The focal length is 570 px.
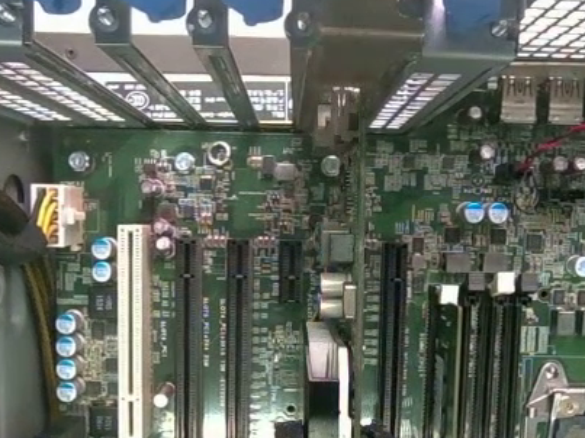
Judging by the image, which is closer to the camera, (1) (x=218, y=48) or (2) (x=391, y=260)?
(1) (x=218, y=48)

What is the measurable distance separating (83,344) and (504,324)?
17.0 centimetres

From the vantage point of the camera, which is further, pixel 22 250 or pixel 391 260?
pixel 391 260

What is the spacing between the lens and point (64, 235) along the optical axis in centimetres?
21.0

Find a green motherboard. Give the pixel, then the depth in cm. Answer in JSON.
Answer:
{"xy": [232, 200], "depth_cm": 23.0}

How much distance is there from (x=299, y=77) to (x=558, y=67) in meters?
0.101

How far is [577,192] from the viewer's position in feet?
0.713

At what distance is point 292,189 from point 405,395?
96mm

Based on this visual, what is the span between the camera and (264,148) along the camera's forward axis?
23.1cm

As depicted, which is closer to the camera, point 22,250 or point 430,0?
point 430,0

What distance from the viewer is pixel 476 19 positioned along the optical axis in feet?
0.376

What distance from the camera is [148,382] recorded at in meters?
0.223

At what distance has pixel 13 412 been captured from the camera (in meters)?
0.208

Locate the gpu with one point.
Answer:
(327, 415)

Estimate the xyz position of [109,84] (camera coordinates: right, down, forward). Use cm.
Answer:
(-5.1, -3.8, 16.5)

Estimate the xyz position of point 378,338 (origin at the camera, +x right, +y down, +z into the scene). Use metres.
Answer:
(0.035, 0.048, 0.227)

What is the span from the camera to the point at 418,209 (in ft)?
0.753

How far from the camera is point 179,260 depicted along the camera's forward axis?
227 millimetres

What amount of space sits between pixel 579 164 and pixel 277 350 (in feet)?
0.450
